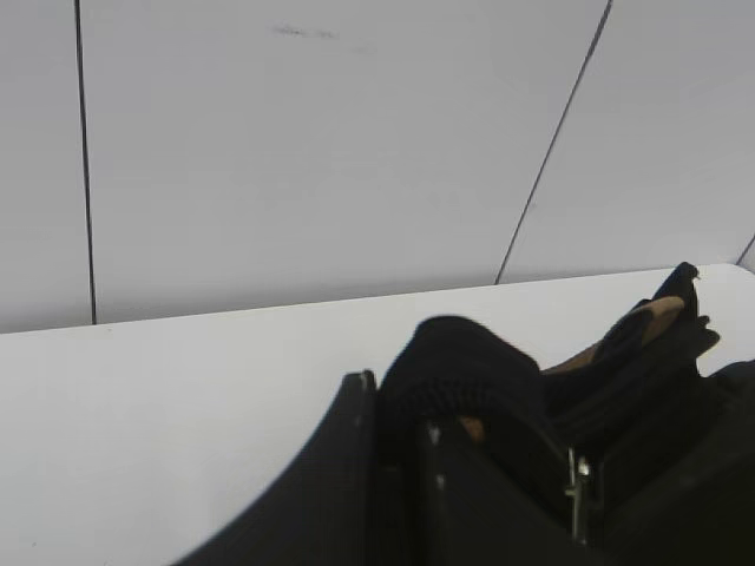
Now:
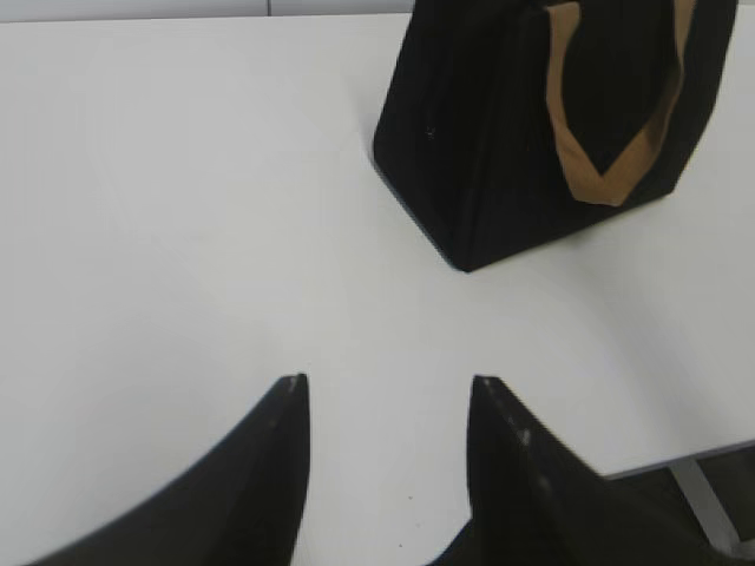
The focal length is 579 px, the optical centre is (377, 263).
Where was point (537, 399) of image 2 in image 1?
out of view
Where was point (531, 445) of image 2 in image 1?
on the gripper
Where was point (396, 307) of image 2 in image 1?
out of view
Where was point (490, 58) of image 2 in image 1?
out of view
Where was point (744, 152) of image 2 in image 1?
out of view
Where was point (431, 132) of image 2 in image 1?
out of view
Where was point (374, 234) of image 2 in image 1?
out of view
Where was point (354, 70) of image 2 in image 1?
[218, 423]
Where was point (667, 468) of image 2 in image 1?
out of view
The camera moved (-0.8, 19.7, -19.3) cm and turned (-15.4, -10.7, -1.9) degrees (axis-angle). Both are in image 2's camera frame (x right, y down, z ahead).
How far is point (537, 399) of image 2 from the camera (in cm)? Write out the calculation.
Same point in image 1: out of view, so can't triangulate
Estimated depth ≈ 38.6 cm
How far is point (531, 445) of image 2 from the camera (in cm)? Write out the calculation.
Same point in image 1: it moves with the camera, so can't triangulate
Estimated depth ≈ 8.9 cm
